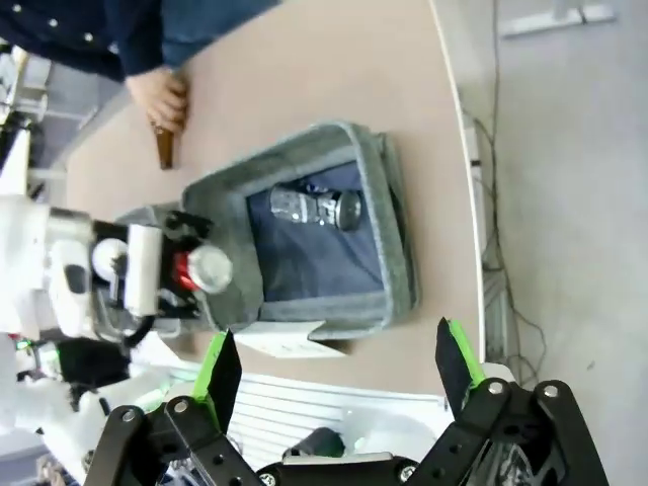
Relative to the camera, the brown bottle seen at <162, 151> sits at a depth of 63.3 cm.
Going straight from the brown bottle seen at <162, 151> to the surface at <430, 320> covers 54.9 cm.
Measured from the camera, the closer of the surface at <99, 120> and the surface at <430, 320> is the surface at <430, 320>.
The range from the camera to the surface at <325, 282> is 49.4 cm.
